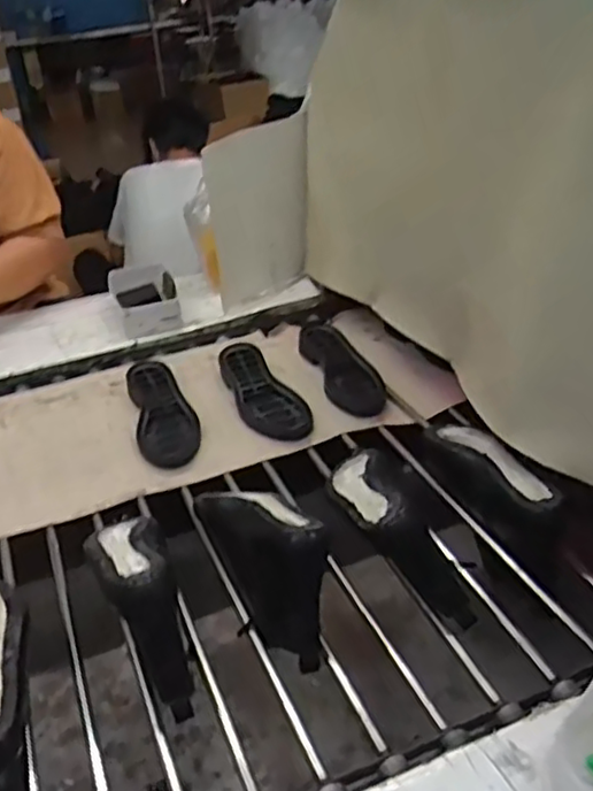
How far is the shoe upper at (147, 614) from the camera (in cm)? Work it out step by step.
Opposite edges: (105, 526), (193, 714)
True size ≈ 20.2 cm
Apparent size = √((193 − 105)² + (714 − 526)²) = 208 px
Focal length ≈ 720 px
Depth = focal length × true size / apparent size = 720 × 20.2 / 208 = 69.9 cm
